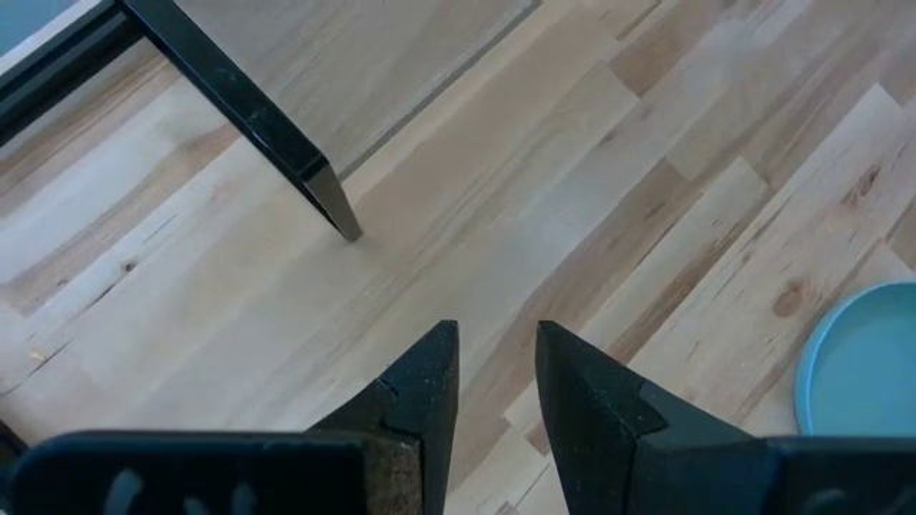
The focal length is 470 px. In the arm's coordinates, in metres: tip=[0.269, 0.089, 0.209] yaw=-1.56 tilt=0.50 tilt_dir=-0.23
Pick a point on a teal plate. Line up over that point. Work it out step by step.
Teal plate: at (856, 365)
Spot straight below the gripper: (436, 331)
Offset right in the image ≈ 0.337 m
Offset up in the image ≈ -0.031 m
Image right, in the arm's axes = (cos(yaw), sin(yaw)) = (cos(-1.56), sin(-1.56)) = (0.011, -1.000)
Image up, in the arm's axes = (-sin(yaw), cos(yaw)) = (1.000, 0.011)
Move = offset right × image right + offset up × image up = 0.337 × (0.011, -1.000) + (-0.031) × (1.000, 0.011) = (-0.027, -0.337) m
Target = tip + move = (0.269, 0.089) + (-0.027, -0.337) = (0.242, -0.248) m
Distance to move = √((-0.027)² + (-0.337)²) = 0.338 m
Lined up to begin with (within 0.02 m)? 0.338 ≥ 0.02, so no
